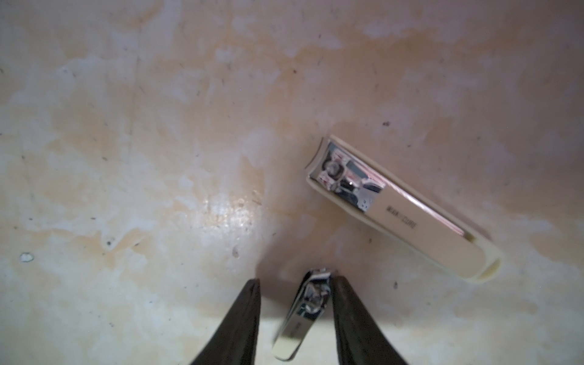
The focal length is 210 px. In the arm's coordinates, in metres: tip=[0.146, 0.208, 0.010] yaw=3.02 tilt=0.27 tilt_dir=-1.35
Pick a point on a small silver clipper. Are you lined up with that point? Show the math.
Small silver clipper: at (308, 306)
Spot straight below the gripper: (292, 293)
Gap right in the picture ≈ 0.007 m
Gap up in the picture ≈ -0.002 m
Picture right, in the arm's axes = (cos(yaw), sin(yaw)) = (cos(3.02), sin(3.02)) = (-0.993, 0.121)
Picture up, in the arm's axes = (-sin(yaw), cos(yaw)) = (-0.121, -0.993)
Move = gap right × picture right + gap up × picture up = 0.007 × (-0.993, 0.121) + (-0.002) × (-0.121, -0.993) = (-0.007, 0.003) m
Target = tip + move = (0.146, 0.208) + (-0.007, 0.003) = (0.139, 0.211) m
Length of the move = √((-0.007)² + 0.003²) = 0.008 m
Lined up (within 0.02 m)? 0.008 < 0.02, so yes
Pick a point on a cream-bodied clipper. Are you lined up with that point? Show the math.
Cream-bodied clipper: at (407, 208)
Spot straight below the gripper: (292, 293)
Gap right in the picture ≈ 0.042 m
Gap up in the picture ≈ 0.045 m
Picture right, in the arm's axes = (cos(yaw), sin(yaw)) = (cos(3.02), sin(3.02)) = (-0.993, 0.121)
Picture up, in the arm's axes = (-sin(yaw), cos(yaw)) = (-0.121, -0.993)
Move = gap right × picture right + gap up × picture up = 0.042 × (-0.993, 0.121) + 0.045 × (-0.121, -0.993) = (-0.047, -0.040) m
Target = tip + move = (0.146, 0.208) + (-0.047, -0.040) = (0.099, 0.168) m
Length of the move = √((-0.047)² + (-0.040)²) = 0.062 m
Lined up (within 0.02 m)? 0.062 ≥ 0.02, so no
